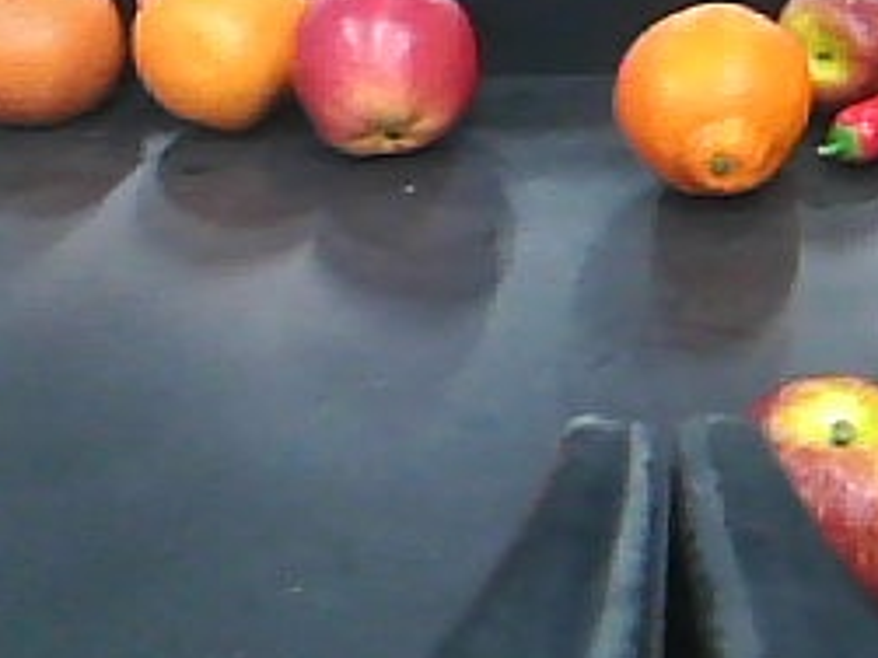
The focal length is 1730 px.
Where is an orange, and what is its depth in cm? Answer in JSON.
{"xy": [711, 85], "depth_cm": 81.0}
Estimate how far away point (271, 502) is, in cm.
61.8
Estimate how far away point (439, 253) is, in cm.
80.1
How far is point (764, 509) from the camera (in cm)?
10.3
